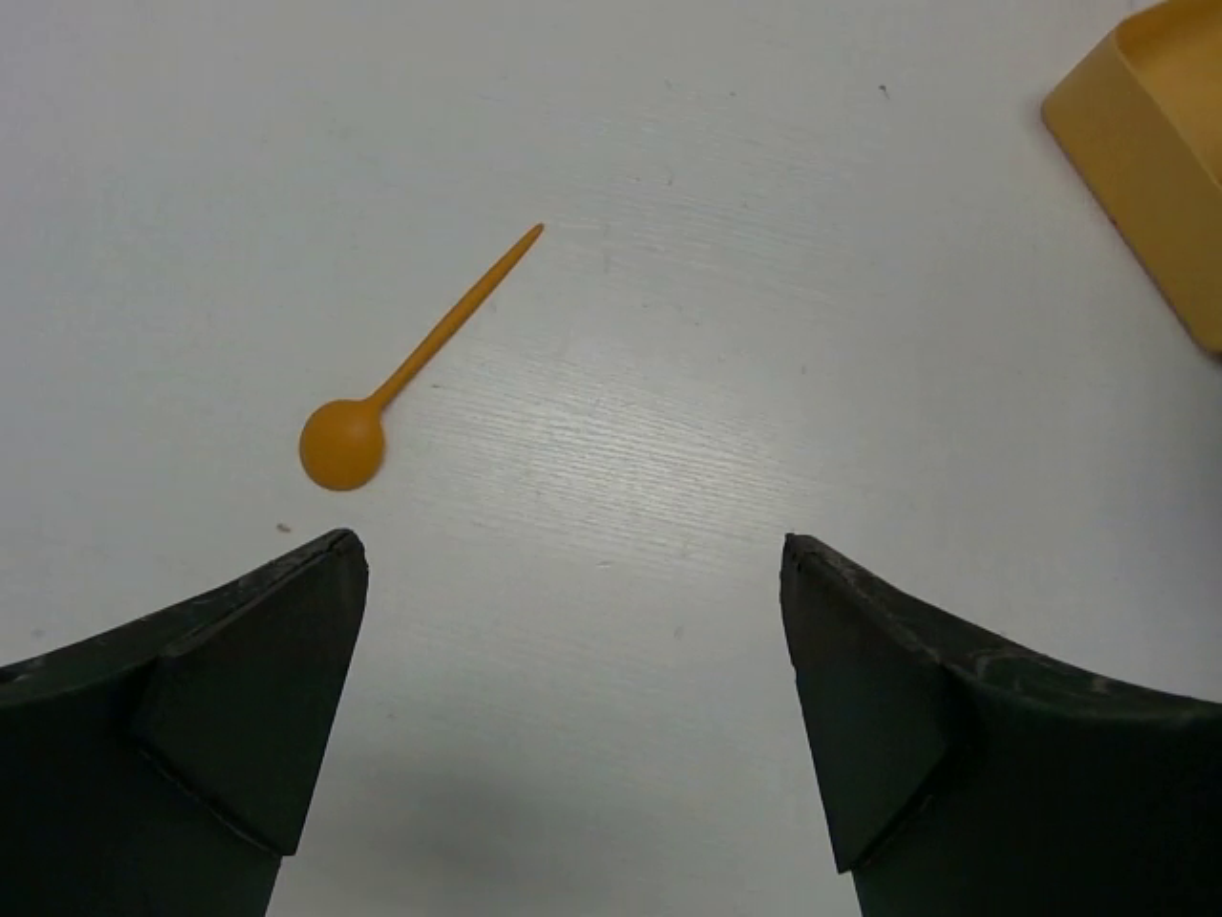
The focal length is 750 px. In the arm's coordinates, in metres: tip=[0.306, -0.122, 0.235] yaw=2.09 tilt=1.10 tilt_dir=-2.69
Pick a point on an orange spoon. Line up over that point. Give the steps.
Orange spoon: pixel (354, 436)
Going straight down, the gripper lands at: (533, 596)
Offset right in the picture ≈ -0.088 m
Offset up in the picture ≈ 0.076 m
Picture right, in the arm's axes = (cos(yaw), sin(yaw)) = (cos(2.09), sin(2.09)) = (-0.496, 0.868)
Picture up, in the arm's axes = (-sin(yaw), cos(yaw)) = (-0.868, -0.496)
Move = offset right × picture right + offset up × picture up = -0.088 × (-0.496, 0.868) + 0.076 × (-0.868, -0.496) = (-0.022, -0.114) m
Target = tip + move = (0.306, -0.122) + (-0.022, -0.114) = (0.284, -0.236) m
Distance to move = √((-0.022)² + (-0.114)²) = 0.116 m
Lined up before the move (within 0.02 m)? 0.116 ≥ 0.02, so no
